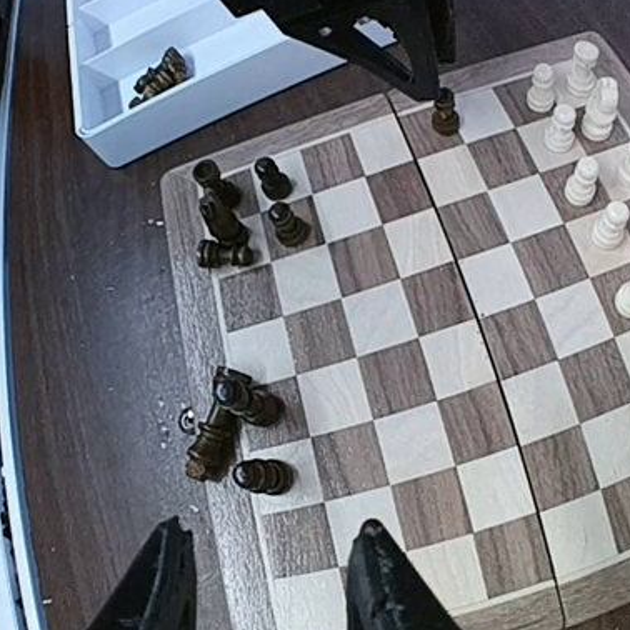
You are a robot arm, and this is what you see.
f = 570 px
closer to TCP (the dark pawn at x=272, y=479/the board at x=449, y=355) ... The dark pawn
